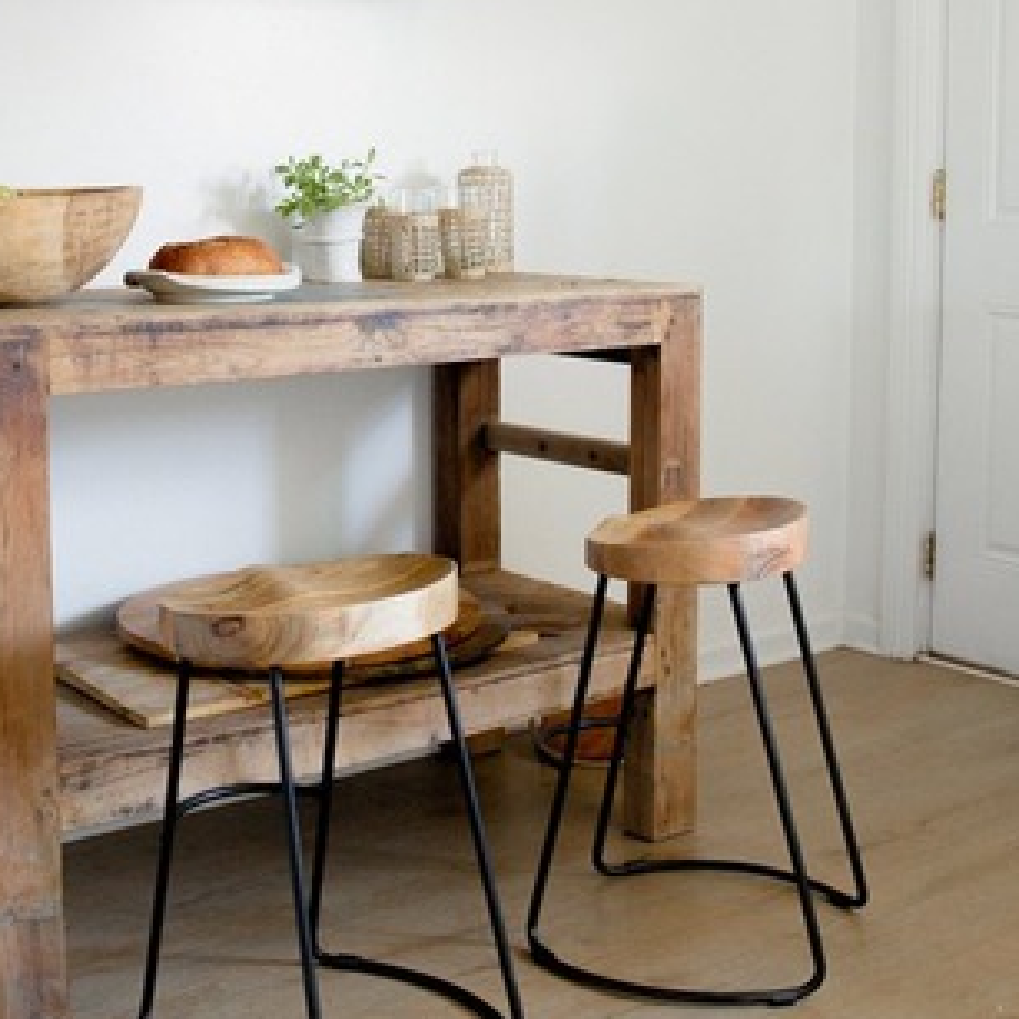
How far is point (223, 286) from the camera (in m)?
2.59
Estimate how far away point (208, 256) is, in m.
2.64
